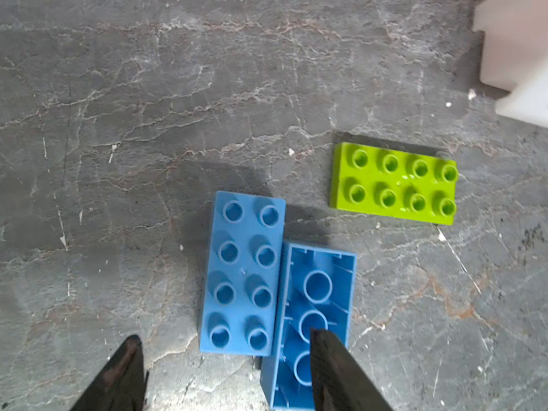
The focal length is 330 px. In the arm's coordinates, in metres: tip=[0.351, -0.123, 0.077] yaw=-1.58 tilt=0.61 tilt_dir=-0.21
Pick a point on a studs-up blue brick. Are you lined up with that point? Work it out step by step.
Studs-up blue brick: pixel (241, 272)
Where the gripper would land if lowered straight down: (211, 314)
Offset right in the picture: about 0.013 m
Offset up in the picture: about 0.016 m
Picture right, in the arm's axes = (cos(yaw), sin(yaw)) = (cos(-1.58), sin(-1.58)) = (-0.009, -1.000)
Picture up, in the arm's axes = (-sin(yaw), cos(yaw)) = (1.000, -0.009)
Move = offset right * picture right + offset up * picture up = 0.013 * (-0.009, -1.000) + 0.016 * (1.000, -0.009) = (0.016, -0.013) m
Goal = tip + move = (0.351, -0.123) + (0.016, -0.013) = (0.367, -0.136) m
Distance to move = sqrt(0.016^2 + (-0.013)^2) = 0.021 m
Lined up (within 0.02 m)? 0.021 >= 0.02, so no
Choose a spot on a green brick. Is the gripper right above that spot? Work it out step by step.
Green brick: pixel (394, 184)
Where the gripper would land if lowered straight down: (211, 314)
Offset right in the picture: about 0.093 m
Offset up in the picture: about 0.054 m
Picture right, in the arm's axes = (cos(yaw), sin(yaw)) = (cos(-1.58), sin(-1.58)) = (-0.009, -1.000)
Picture up, in the arm's axes = (-sin(yaw), cos(yaw)) = (1.000, -0.009)
Move = offset right * picture right + offset up * picture up = 0.093 * (-0.009, -1.000) + 0.054 * (1.000, -0.009) = (0.053, -0.093) m
Goal = tip + move = (0.351, -0.123) + (0.053, -0.093) = (0.404, -0.216) m
Distance to move = sqrt(0.053^2 + (-0.093)^2) = 0.107 m
Lined up (within 0.02 m)? 0.107 >= 0.02, so no
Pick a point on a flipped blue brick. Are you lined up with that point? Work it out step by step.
Flipped blue brick: pixel (316, 289)
Where the gripper would land if lowered straight down: (211, 314)
Offset right in the picture: about 0.048 m
Offset up in the picture: about 0.008 m
Picture right, in the arm's axes = (cos(yaw), sin(yaw)) = (cos(-1.58), sin(-1.58)) = (-0.009, -1.000)
Picture up, in the arm's axes = (-sin(yaw), cos(yaw)) = (1.000, -0.009)
Move = offset right * picture right + offset up * picture up = 0.048 * (-0.009, -1.000) + 0.008 * (1.000, -0.009) = (0.008, -0.048) m
Goal = tip + move = (0.351, -0.123) + (0.008, -0.048) = (0.359, -0.171) m
Distance to move = sqrt(0.008^2 + (-0.048)^2) = 0.049 m
Lined up (within 0.02 m)? 0.049 >= 0.02, so no
